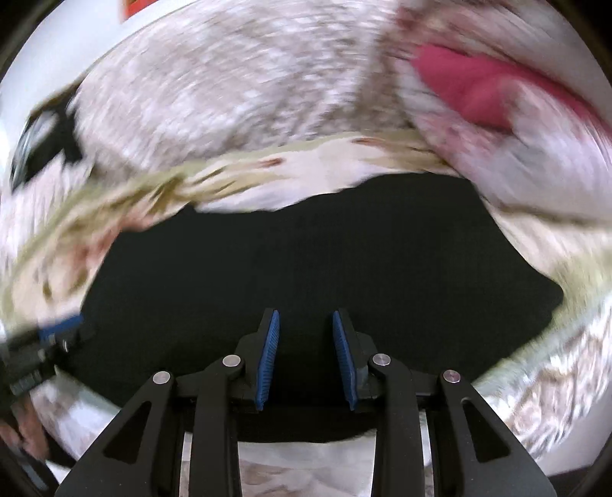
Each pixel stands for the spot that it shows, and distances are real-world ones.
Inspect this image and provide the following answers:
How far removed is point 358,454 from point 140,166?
678 millimetres

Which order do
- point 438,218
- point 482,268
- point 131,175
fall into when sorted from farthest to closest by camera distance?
point 131,175
point 438,218
point 482,268

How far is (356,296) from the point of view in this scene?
131mm

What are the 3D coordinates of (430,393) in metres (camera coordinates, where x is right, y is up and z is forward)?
(0.043, -0.046, 0.061)

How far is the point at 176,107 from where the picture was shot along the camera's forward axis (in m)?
0.415

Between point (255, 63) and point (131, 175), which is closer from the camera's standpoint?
point (255, 63)

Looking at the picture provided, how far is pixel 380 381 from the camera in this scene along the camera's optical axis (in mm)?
69

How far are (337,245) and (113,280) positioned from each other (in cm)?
22.0

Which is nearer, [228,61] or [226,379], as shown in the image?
[226,379]

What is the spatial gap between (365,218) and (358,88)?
39.6 cm

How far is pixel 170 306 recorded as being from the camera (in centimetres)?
14.9

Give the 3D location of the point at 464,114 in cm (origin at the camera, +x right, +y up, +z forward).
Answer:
(24.8, 22.1, 25.3)

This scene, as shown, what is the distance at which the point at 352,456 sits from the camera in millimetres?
94

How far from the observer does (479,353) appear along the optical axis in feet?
0.309

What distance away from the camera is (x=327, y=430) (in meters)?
0.093

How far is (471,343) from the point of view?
3.87 inches

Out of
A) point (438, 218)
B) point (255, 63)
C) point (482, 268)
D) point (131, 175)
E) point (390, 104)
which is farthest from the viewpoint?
point (131, 175)

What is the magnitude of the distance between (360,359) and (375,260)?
0.077 meters

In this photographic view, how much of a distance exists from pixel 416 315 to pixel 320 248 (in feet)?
0.250

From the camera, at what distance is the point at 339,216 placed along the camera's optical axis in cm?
17.5

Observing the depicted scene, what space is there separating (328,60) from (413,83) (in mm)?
183

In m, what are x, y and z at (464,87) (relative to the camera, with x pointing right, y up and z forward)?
(0.230, 0.243, 0.212)
